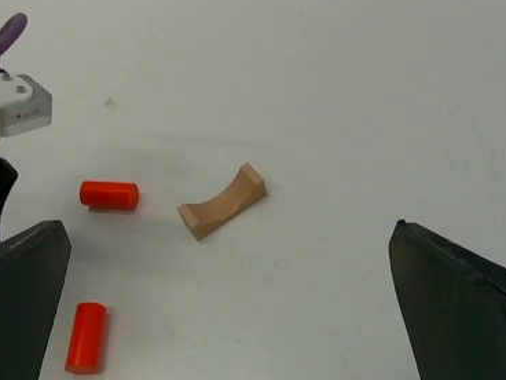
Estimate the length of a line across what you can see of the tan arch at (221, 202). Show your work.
Physical size ≈ 7.7 cm
Edges: (186, 226), (261, 176)
Apparent size = √((261 - 186)² + (226 - 176)²) = 90 px
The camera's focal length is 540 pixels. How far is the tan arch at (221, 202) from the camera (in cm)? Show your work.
Depth = focal length × physical size / apparent size = 540 × 7.7 / 90 = 46.2 cm
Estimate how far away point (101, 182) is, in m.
0.497
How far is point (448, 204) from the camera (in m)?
0.440
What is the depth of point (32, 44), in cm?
69.2
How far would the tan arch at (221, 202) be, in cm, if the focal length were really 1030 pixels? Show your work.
Depth = focal length × physical size / apparent size = 1030 × 7.7 / 90 = 88.1 cm
